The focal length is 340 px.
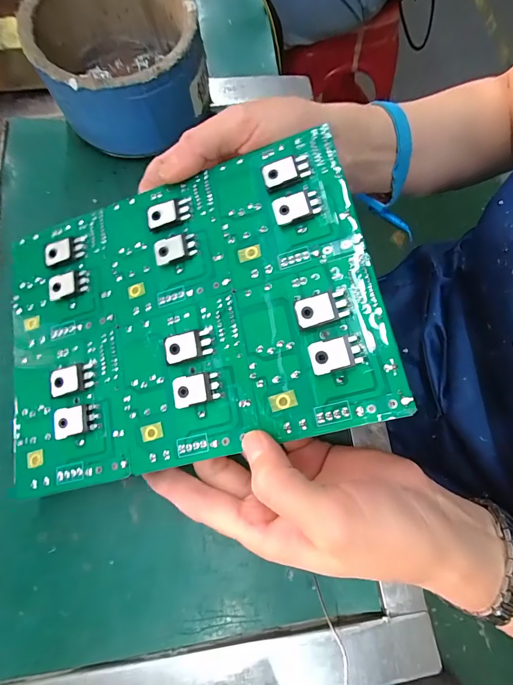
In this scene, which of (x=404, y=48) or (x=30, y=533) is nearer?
(x=30, y=533)

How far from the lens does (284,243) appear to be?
0.613ft

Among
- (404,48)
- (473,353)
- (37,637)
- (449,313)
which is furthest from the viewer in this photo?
(404,48)

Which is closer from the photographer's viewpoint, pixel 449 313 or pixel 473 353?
pixel 473 353

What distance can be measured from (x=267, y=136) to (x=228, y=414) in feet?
0.518

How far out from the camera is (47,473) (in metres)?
0.194

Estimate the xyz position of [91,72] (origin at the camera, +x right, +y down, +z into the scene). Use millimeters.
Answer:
(-142, -233, 319)

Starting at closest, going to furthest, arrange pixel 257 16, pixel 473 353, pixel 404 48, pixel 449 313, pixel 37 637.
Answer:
1. pixel 37 637
2. pixel 473 353
3. pixel 449 313
4. pixel 257 16
5. pixel 404 48

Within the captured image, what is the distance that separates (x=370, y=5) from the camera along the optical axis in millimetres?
753

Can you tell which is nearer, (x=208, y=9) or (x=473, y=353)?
(x=473, y=353)

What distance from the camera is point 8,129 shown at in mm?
310

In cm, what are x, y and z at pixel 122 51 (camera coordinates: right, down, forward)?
(-11.9, -26.0, 32.9)

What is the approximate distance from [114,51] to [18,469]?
1.159ft

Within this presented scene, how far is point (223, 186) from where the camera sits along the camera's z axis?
0.207 meters

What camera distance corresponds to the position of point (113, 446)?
187 millimetres

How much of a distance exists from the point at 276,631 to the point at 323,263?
0.670 ft

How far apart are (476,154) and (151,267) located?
0.293 metres

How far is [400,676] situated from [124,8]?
50.6 centimetres

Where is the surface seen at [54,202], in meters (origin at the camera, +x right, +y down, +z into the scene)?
(-0.164, -0.113, 0.297)

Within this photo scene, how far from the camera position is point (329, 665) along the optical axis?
17.7 centimetres

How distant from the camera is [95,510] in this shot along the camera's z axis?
21.3cm

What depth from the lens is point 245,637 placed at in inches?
7.29

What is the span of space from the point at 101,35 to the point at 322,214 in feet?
0.932
